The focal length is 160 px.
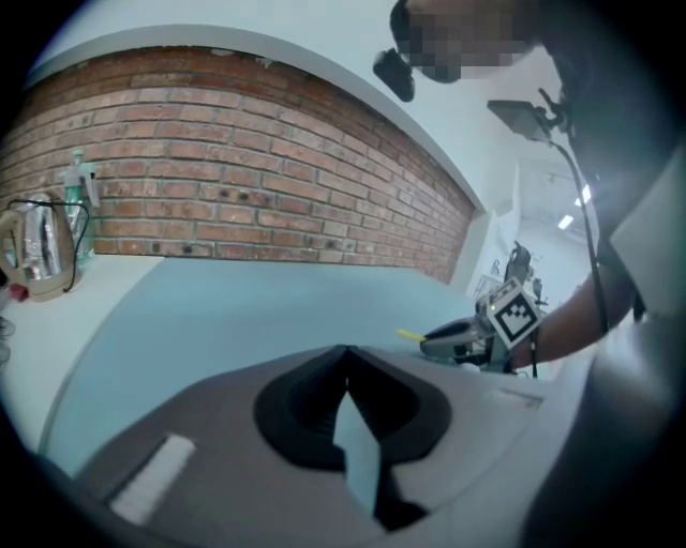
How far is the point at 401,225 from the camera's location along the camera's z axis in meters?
0.818

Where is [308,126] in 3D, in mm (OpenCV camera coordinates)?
(-116, -468, 429)

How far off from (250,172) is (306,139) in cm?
21.1

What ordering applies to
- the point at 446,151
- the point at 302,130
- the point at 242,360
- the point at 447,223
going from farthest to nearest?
the point at 447,223
the point at 446,151
the point at 302,130
the point at 242,360

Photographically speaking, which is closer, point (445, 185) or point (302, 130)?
point (302, 130)

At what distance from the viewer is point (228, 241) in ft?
1.475

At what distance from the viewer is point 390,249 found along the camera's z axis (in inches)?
33.15

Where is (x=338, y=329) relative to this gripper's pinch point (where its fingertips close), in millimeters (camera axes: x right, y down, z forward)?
(-18, 65, 195)

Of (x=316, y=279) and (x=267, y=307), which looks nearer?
(x=267, y=307)

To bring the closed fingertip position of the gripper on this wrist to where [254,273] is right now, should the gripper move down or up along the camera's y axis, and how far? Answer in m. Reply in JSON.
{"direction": "up", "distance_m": 0.039}

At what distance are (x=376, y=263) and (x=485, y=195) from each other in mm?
1185

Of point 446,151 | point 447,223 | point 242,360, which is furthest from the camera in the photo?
point 447,223

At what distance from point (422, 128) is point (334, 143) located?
0.372 meters

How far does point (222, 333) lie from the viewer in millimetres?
212

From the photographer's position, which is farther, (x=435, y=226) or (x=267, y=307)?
(x=435, y=226)

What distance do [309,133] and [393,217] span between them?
1.732 feet

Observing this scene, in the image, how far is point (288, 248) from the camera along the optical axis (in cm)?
56.3

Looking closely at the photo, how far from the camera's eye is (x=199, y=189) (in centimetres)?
35.0

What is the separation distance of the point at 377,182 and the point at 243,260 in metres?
0.613

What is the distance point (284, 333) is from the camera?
10.17 inches

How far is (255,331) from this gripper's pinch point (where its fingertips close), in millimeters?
209

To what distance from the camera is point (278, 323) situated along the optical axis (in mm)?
276

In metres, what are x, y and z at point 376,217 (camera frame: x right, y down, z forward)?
(0.152, -0.232, 0.715)

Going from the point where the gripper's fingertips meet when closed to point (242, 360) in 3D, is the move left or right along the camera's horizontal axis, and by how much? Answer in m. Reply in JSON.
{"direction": "left", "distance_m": 0.145}

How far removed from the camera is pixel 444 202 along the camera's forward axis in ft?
3.172

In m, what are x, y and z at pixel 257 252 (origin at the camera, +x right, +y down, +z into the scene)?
(-0.289, -0.055, 0.511)

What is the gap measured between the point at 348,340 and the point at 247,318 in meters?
0.190
